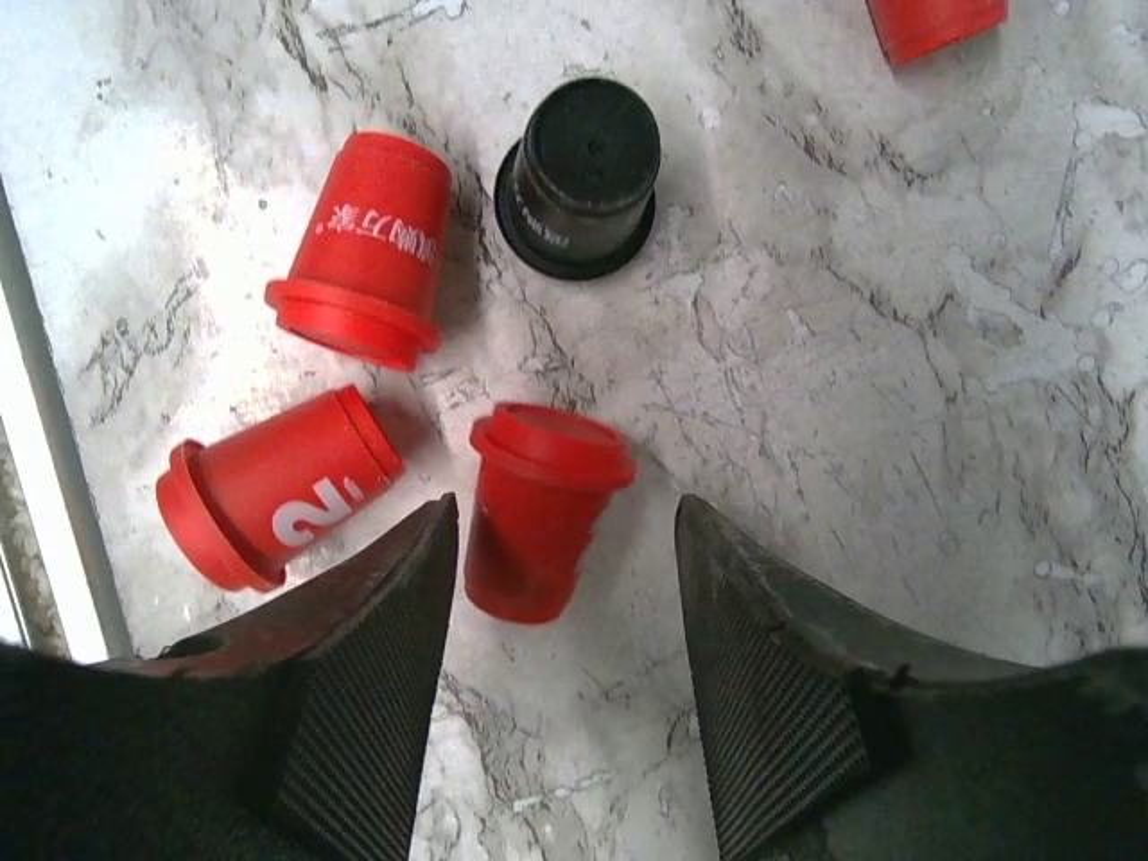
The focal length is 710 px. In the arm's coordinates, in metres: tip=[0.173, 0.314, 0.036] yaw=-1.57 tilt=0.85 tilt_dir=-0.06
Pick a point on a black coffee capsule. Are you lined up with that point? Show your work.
Black coffee capsule: at (576, 180)
Going straight down, the gripper lands at: (550, 519)
Gap right in the image ≈ 0.004 m
Gap up in the image ≈ 0.064 m
Image right, in the arm's axes = (cos(yaw), sin(yaw)) = (cos(-1.57), sin(-1.57)) = (0.001, -1.000)
Image up, in the arm's axes = (-sin(yaw), cos(yaw)) = (1.000, 0.001)
Move = gap right * image right + gap up * image up = 0.004 * (0.001, -1.000) + 0.064 * (1.000, 0.001) = (0.064, -0.004) m
Target = tip + move = (0.173, 0.314) + (0.064, -0.004) = (0.237, 0.310) m
Length of the move = sqrt(0.064^2 + (-0.004)^2) = 0.064 m
Lined up (within 0.02 m)? 0.064 >= 0.02, so no
